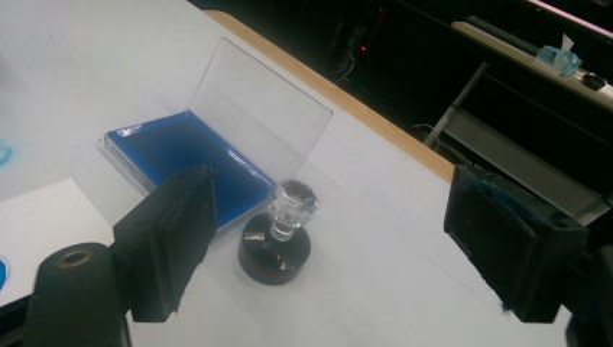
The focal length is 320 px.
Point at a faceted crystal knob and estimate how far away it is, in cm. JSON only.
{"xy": [292, 200], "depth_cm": 20.0}
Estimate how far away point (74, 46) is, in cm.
37.1
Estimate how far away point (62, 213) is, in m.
0.22
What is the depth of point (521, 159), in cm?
150.0
